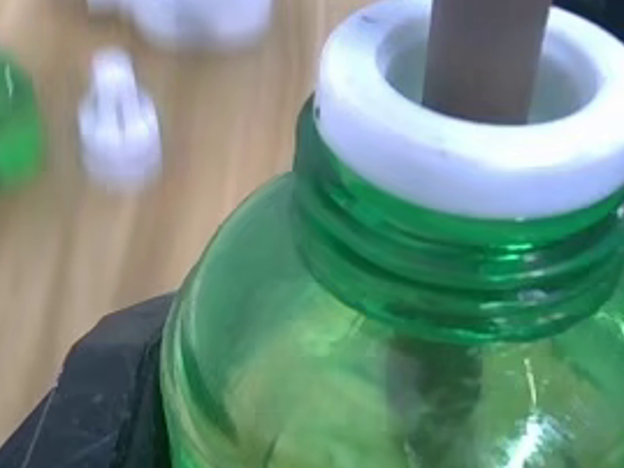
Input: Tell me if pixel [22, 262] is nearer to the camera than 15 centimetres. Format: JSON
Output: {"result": false}
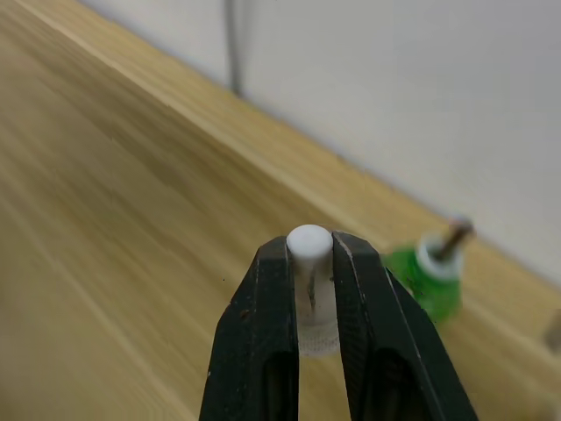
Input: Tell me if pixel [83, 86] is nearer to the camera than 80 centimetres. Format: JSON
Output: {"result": true}
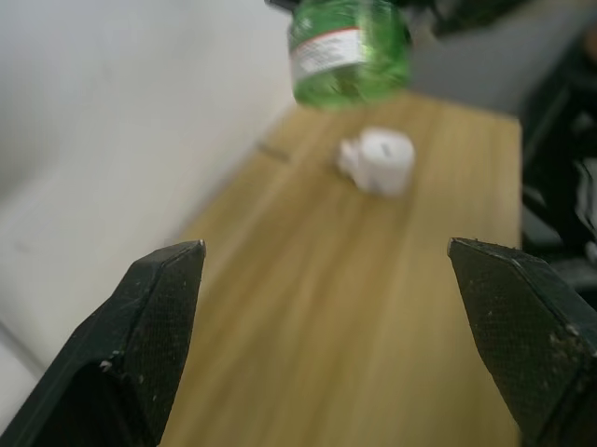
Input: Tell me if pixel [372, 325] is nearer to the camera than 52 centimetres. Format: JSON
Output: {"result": true}
